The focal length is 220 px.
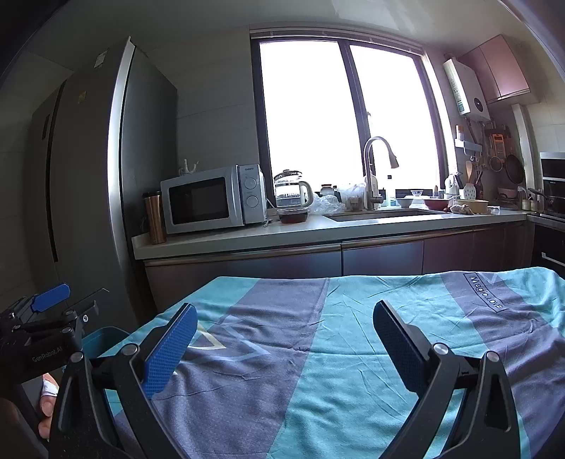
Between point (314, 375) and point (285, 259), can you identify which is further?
point (285, 259)

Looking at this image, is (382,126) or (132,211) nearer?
(132,211)

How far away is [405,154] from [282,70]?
3.509 ft

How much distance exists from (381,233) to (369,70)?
4.610 feet

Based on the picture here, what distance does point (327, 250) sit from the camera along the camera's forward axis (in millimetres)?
696

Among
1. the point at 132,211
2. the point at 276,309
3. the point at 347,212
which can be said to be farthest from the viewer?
the point at 347,212

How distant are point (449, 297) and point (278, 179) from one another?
3.128 ft

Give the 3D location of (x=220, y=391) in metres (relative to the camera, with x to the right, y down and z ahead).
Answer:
(-0.072, 0.165, 0.196)

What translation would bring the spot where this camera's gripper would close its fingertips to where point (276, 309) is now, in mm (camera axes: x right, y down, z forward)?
(-15, 80, 249)

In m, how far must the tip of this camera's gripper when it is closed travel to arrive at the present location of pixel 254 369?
0.159

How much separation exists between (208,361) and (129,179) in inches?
30.81

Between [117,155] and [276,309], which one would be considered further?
[117,155]

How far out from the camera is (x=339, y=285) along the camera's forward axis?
43.7cm

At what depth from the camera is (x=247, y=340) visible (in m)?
0.294

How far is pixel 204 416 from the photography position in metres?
0.157

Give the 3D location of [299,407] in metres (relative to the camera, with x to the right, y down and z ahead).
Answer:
(0.015, 0.162, 0.170)

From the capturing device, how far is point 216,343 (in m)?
0.286

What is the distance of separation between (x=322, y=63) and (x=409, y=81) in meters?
0.740

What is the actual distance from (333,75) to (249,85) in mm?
615

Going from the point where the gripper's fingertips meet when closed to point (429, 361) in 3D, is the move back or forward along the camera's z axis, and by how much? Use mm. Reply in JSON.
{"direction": "back", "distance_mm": 71}

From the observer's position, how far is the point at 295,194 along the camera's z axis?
43.05 inches

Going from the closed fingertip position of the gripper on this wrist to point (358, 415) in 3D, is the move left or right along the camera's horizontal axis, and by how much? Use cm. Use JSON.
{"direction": "right", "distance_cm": 6.9}

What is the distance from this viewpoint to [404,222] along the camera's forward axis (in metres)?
0.685

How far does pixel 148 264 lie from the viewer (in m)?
0.694

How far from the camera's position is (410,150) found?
130.6cm

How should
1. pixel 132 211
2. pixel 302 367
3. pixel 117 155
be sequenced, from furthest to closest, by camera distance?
pixel 132 211, pixel 117 155, pixel 302 367

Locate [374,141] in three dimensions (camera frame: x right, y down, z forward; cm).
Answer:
(49.3, -56.6, 102.1)
